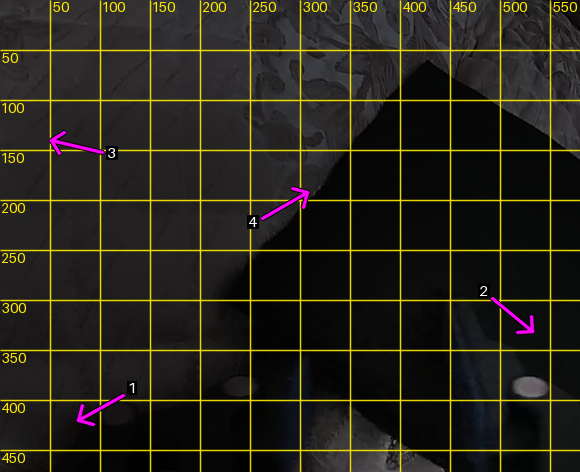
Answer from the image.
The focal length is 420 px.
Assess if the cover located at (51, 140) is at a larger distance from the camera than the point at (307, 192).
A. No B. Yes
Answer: A. No
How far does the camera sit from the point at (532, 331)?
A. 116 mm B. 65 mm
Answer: A. 116 mm
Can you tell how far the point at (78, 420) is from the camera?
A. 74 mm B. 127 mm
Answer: A. 74 mm
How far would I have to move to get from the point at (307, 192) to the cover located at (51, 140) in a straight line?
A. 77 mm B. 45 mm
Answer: A. 77 mm
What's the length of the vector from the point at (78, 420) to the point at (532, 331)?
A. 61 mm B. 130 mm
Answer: B. 130 mm
